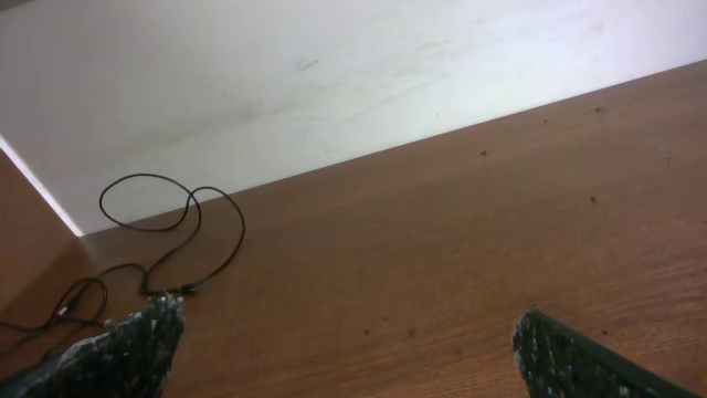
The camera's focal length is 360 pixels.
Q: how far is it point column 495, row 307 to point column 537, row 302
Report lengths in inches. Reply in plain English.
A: As the crow flies, point column 495, row 307 to point column 537, row 302 is 1.3 in.
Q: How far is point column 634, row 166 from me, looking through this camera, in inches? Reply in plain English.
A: From where the picture was taken, point column 634, row 166 is about 15.5 in away.
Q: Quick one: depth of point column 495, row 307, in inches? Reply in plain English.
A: From the viewpoint of this photo, point column 495, row 307 is 11.4 in away.
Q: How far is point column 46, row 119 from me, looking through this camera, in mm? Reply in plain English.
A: Point column 46, row 119 appears at a camera distance of 578 mm.
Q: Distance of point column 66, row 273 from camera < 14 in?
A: no
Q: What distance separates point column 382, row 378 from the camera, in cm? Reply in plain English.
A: The distance between the lens and point column 382, row 378 is 26.5 cm.
